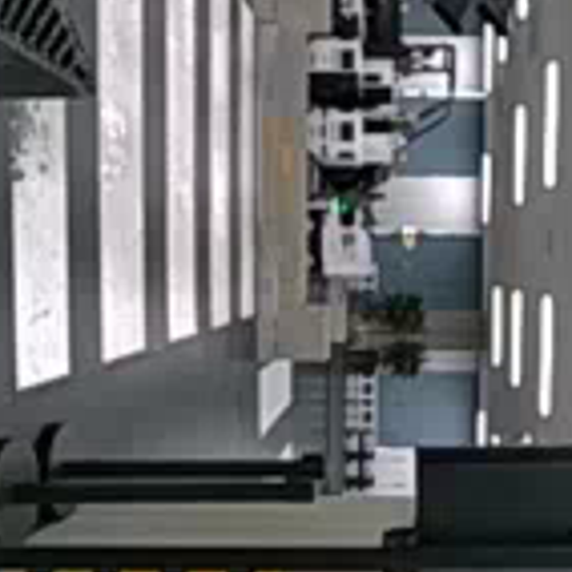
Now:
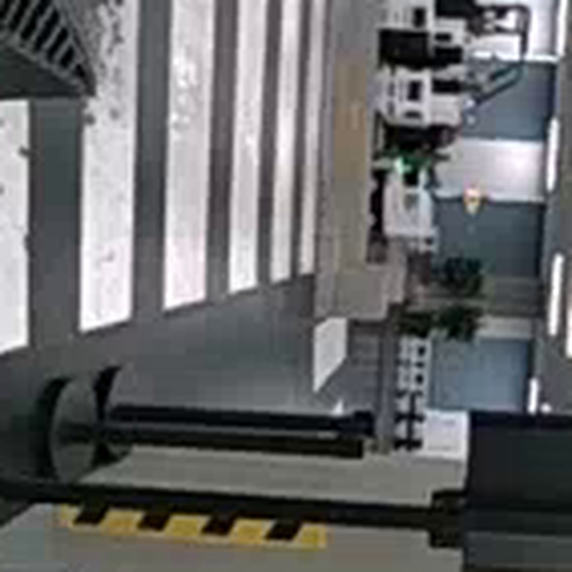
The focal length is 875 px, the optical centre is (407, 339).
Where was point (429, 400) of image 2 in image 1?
[378, 438]
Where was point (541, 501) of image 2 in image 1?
[491, 533]
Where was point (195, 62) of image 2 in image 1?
[124, 112]
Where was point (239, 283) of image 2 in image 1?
[179, 332]
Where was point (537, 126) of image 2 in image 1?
[469, 162]
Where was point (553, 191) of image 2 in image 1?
[488, 224]
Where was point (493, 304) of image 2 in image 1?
[435, 338]
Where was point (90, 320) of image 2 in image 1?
[28, 377]
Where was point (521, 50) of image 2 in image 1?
[449, 87]
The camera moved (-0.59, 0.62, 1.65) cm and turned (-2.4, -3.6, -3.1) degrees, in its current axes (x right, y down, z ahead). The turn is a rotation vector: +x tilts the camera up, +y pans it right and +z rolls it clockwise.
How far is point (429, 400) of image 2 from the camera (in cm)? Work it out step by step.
Same point in image 1: (378, 438)
Lens distortion: small
Corrected for the turn = (378, 438) rotated by (2.4, 3.6, 3.1) degrees = (429, 401)
Shift in y = 401 − 400 = 1 px, too small to triangulate
Estimated depth ≈ 1144.1 cm
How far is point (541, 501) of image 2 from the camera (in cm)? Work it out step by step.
Same point in image 1: (491, 533)
Lens distortion: small
Corrected for the turn = (491, 533) rotated by (2.4, 3.6, 3.1) degrees = (536, 502)
Shift in x = 536 − 541 = -5 px, too small to triangulate
Estimated depth ≈ 171.3 cm
